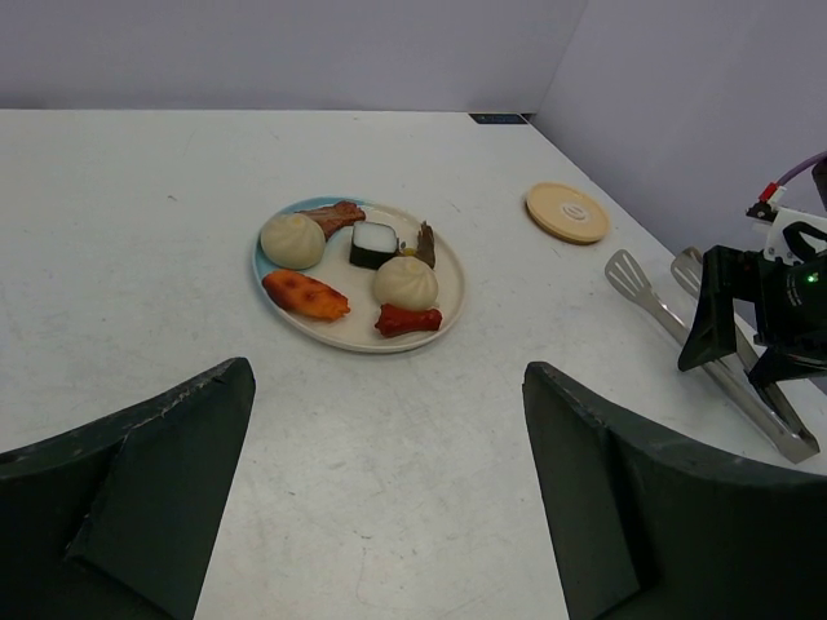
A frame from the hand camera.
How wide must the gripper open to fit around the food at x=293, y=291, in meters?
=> 0.033
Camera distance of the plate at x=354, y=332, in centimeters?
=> 44.2
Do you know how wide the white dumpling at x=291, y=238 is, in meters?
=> 0.058
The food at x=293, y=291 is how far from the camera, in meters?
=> 0.426
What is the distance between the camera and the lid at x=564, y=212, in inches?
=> 26.2
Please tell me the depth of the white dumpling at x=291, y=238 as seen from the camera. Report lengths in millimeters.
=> 452
